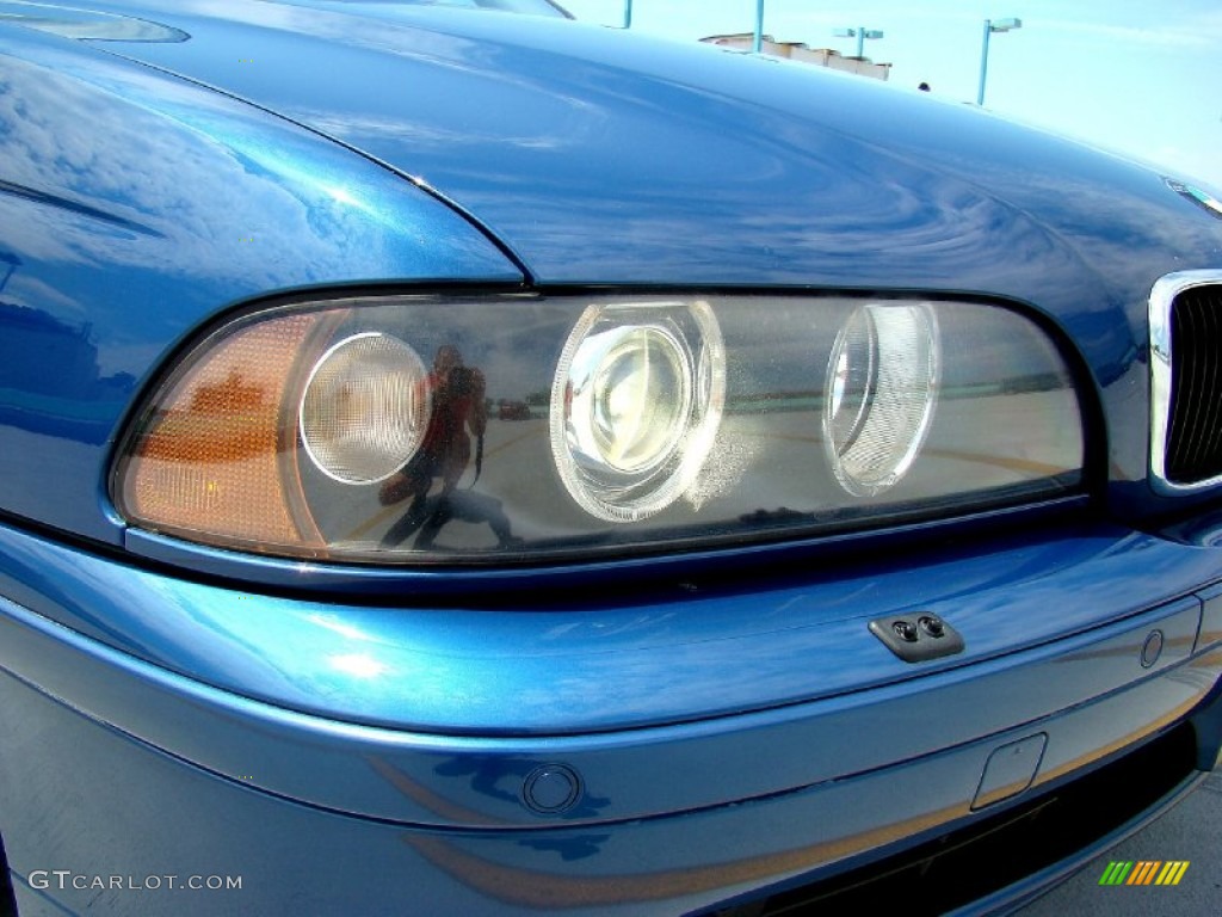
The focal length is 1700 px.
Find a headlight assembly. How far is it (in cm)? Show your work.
Position in the image: (591, 426)
Edge pixels: (121, 449), (1074, 405)
Size in the image = √((1074 − 121)² + (449 − 405)²) = 954 px
Physical size ≈ 58.0 cm
Depth = focal length × physical size / size in the image = 1700 × 58.0 / 954 = 103.4 cm
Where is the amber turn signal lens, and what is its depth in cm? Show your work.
Position in the image: (222, 442)
Edge pixels: (186, 529), (269, 321)
Size in the image = √((269 − 186)² + (529 − 321)²) = 224 px
Physical size ≈ 13.1 cm
Depth = focal length × physical size / size in the image = 1700 × 13.1 / 224 = 99.4 cm
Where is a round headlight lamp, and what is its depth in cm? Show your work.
Position in the image: (637, 405)
Edge pixels: (603, 517), (668, 302)
Size in the image = √((668 − 603)² + (517 − 302)²) = 225 px
Physical size ≈ 13.9 cm
Depth = focal length × physical size / size in the image = 1700 × 13.9 / 225 = 105.0 cm
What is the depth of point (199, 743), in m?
0.960
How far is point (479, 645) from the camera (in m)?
0.973
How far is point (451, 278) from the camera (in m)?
0.994
